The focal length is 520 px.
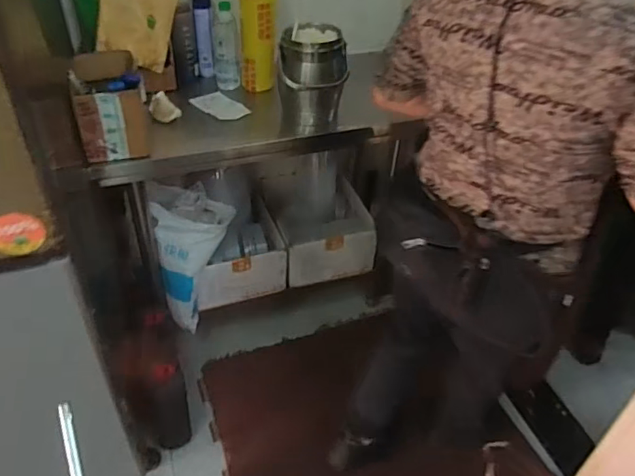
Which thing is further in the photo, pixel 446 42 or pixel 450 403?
pixel 450 403

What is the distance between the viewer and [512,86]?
27.17 inches

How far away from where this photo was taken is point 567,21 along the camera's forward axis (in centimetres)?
61.8

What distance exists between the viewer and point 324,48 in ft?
3.793

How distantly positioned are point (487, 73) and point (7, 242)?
72.3cm

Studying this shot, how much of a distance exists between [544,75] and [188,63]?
100.3 centimetres

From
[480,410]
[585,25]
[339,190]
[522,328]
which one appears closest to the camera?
[585,25]

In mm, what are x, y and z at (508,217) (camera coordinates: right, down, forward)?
(280, -32, 794)

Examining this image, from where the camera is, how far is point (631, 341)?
1659mm

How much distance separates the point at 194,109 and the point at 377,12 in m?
0.560

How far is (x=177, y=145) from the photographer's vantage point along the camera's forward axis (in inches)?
51.47

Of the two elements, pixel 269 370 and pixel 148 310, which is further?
pixel 269 370

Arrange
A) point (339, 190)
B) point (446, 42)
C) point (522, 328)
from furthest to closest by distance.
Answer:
point (339, 190) → point (522, 328) → point (446, 42)

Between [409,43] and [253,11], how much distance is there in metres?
0.550

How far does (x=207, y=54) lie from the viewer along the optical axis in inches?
55.35

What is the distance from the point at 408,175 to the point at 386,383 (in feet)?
2.073

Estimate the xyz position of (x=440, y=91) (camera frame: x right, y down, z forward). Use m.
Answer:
(0.185, -0.225, 0.796)

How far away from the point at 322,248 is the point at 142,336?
1.892 feet

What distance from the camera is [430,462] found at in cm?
130.4

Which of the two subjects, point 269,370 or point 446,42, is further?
point 269,370

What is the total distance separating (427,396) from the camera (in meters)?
1.310

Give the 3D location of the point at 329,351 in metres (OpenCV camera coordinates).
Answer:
(0.029, 0.335, 1.580)

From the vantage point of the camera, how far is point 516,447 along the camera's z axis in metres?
1.372
